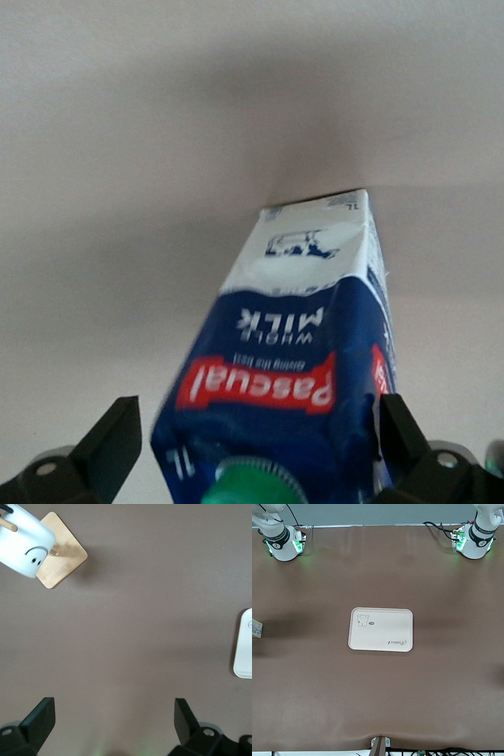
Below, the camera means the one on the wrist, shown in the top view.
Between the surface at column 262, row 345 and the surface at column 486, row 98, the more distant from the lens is the surface at column 486, row 98.
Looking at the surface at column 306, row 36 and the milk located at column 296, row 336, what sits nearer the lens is the milk located at column 296, row 336.
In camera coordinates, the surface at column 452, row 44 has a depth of 0.210 metres.
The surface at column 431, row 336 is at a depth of 0.310 metres.
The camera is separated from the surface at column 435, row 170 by 0.245 metres.
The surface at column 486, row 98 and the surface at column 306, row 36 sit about 0.108 metres from each other.
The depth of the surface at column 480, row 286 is 0.279 metres.
